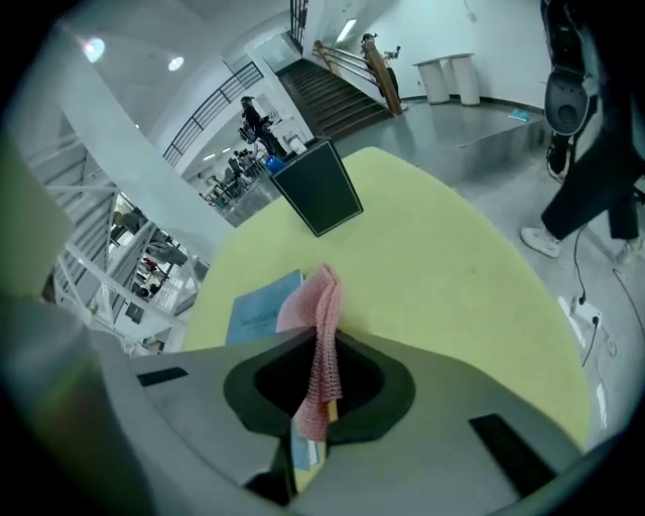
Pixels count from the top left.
The spot at column 292, row 239 or the spot at column 241, row 298: which one is farther away from the camera? Answer in a sentence.

The spot at column 292, row 239 lies farther out.

Camera-to-spot at column 345, row 147 range? Answer in a sentence.

The camera is 1734 millimeters from the spot at column 345, row 147.

Using depth, how far is the spot at column 453, row 279 from the spot at column 235, row 238? Tell me briefly.

About 541 millimeters.

What depth would a depth sensor at the camera report for the spot at column 399, row 120? Tell me briefly.

1566 millimeters, roughly.

